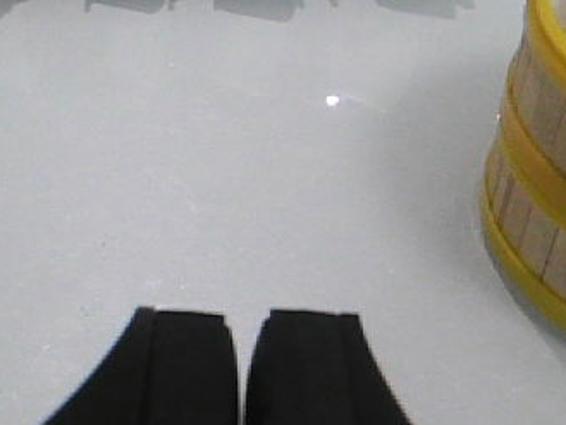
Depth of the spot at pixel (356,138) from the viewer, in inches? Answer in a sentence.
Relative to the camera, the spot at pixel (356,138) sits at a depth of 20.3 in.
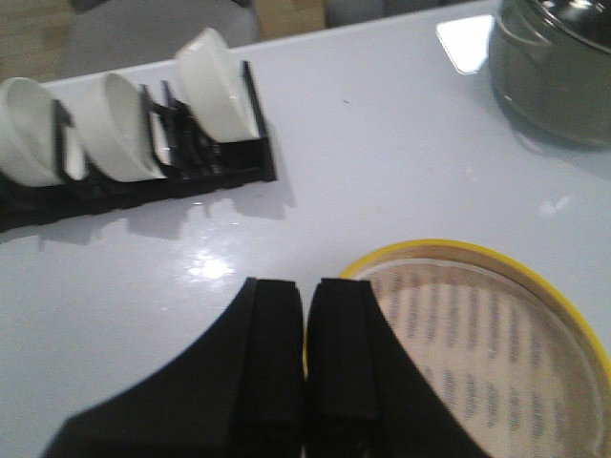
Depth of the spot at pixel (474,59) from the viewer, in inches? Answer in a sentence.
Relative to the camera, the spot at pixel (474,59) sits at a depth of 25.9 in.
